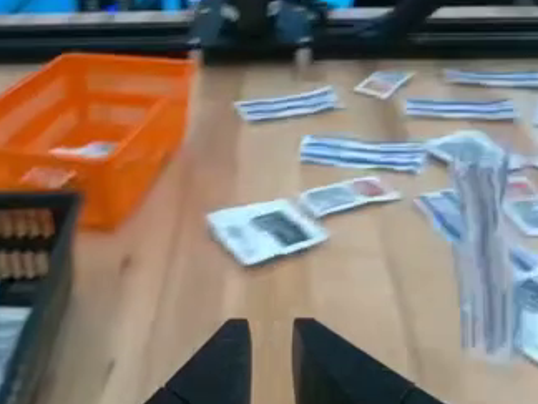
fingers-to-basket seen at (97, 97) vertical offset, gripper frame (inches) = 1.0 up
depth reading for the small white packet seen at (332, 198) (inches) = 13.7
fingertip plane to the basket seen at (97, 97) (inches) = 13.8
